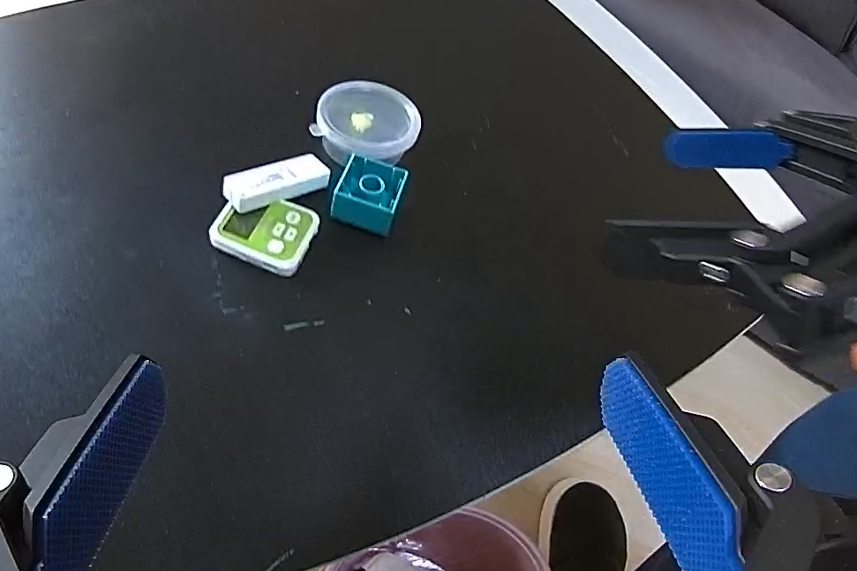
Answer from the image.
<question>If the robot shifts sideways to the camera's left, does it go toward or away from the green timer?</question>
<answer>toward</answer>
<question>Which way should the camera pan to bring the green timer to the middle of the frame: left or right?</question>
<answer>left</answer>
